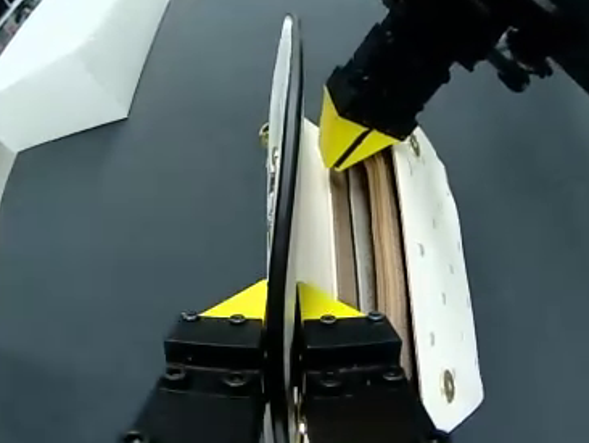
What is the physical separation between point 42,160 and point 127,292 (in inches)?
13.08

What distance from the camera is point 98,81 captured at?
399 millimetres

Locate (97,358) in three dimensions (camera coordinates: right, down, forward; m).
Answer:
(-0.217, 0.165, 0.317)

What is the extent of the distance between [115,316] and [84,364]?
76mm

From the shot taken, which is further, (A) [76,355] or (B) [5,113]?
(B) [5,113]

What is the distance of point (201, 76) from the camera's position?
1.548 feet

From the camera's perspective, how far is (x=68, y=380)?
30.8 centimetres

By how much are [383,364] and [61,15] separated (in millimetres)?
676

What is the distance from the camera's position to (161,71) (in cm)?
49.9

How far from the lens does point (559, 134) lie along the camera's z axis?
0.33 metres

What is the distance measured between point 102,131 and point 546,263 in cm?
62.1

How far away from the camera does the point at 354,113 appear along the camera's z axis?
157mm

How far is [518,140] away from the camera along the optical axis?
33.7 cm

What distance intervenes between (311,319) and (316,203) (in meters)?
0.09

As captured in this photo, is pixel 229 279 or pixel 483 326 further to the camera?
pixel 229 279

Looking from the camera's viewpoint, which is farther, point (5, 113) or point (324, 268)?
point (5, 113)

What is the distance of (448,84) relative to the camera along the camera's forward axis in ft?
1.27

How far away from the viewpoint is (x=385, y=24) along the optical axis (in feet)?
0.42

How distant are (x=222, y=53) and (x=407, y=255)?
46.6cm

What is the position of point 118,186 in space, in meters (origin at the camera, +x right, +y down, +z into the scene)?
(-0.235, -0.041, 0.412)

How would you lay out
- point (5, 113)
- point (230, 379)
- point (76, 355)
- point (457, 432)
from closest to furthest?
point (230, 379) → point (457, 432) → point (76, 355) → point (5, 113)

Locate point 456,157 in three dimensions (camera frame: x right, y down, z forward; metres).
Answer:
(0.181, -0.066, 0.346)

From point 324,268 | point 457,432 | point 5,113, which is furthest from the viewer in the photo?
point 5,113
